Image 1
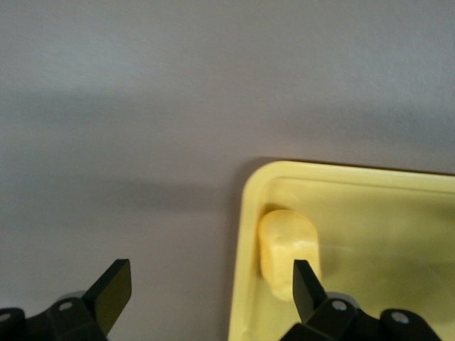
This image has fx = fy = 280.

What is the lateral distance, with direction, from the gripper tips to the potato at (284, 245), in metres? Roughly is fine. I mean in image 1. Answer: My estimate is 0.06 meters right.
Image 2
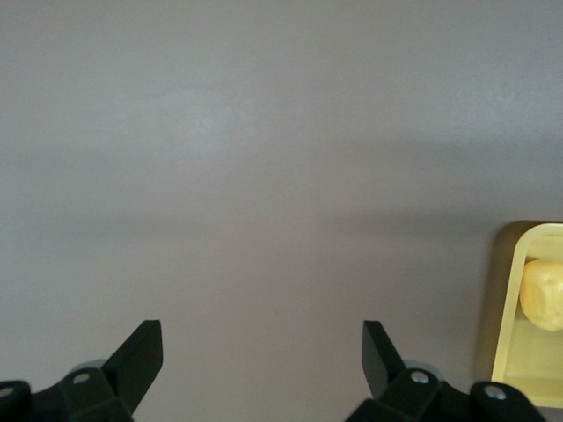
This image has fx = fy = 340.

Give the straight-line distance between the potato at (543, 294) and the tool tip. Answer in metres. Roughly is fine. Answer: About 0.40 meters straight-line.
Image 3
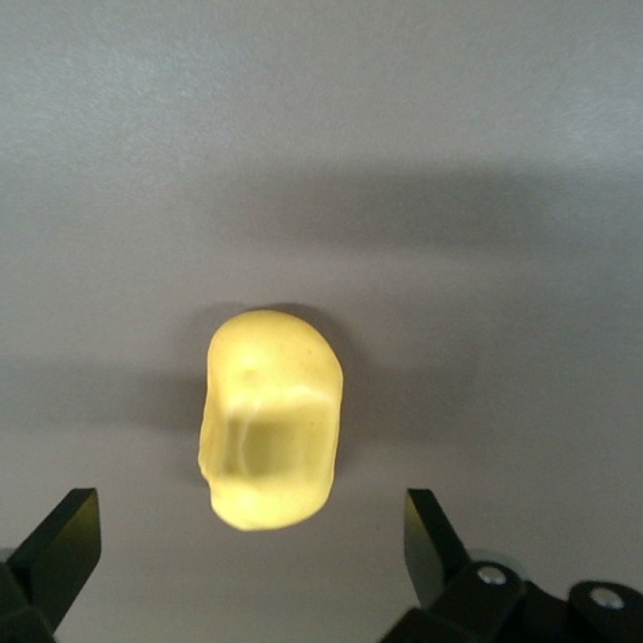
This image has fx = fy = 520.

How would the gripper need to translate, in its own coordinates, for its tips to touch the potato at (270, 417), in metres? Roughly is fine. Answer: That's 0.01 meters right, 0.03 meters up and 0.01 meters forward.
